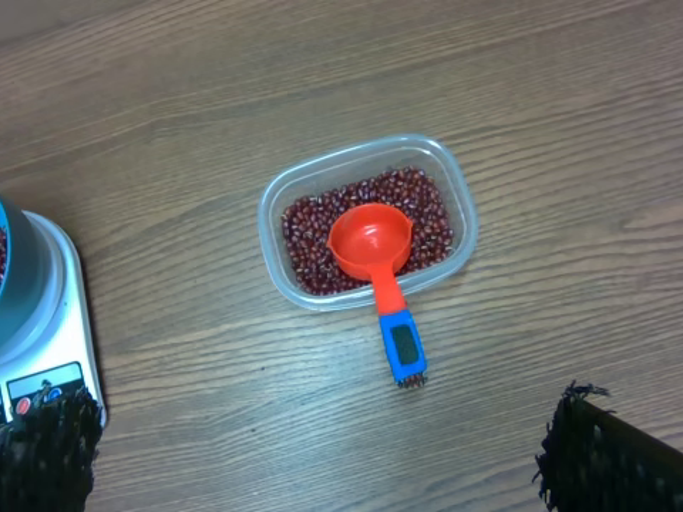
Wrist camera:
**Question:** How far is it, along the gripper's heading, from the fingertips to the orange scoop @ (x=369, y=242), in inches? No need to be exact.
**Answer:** 11 inches

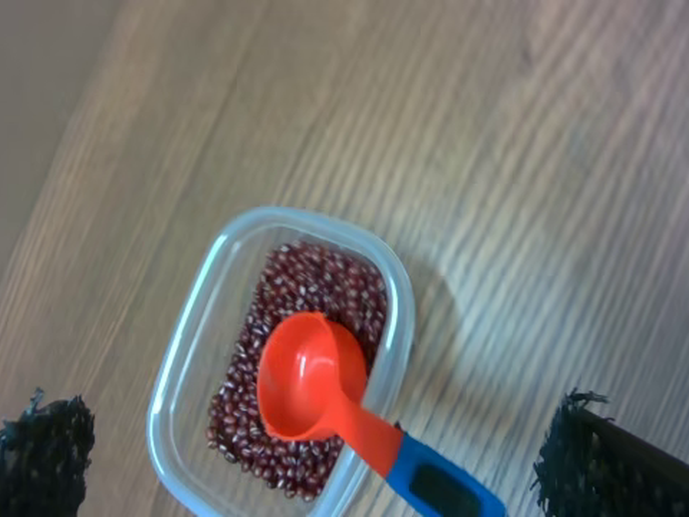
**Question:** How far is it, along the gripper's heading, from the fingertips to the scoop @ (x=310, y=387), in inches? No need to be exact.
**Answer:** 5 inches

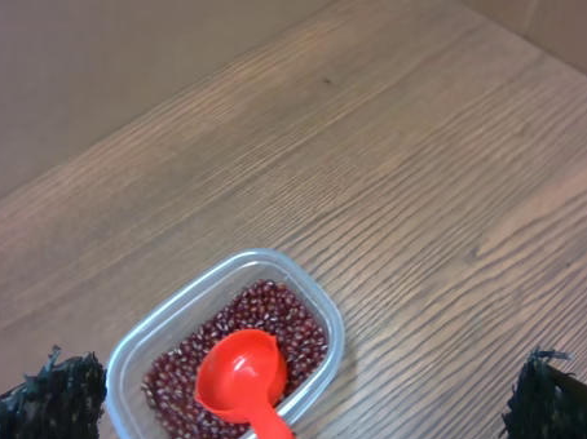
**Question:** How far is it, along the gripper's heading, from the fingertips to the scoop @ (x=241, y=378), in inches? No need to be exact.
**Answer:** 6 inches

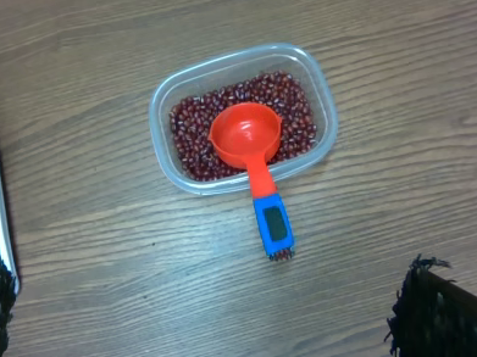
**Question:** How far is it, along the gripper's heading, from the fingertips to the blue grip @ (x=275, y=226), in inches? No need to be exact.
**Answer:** 7 inches

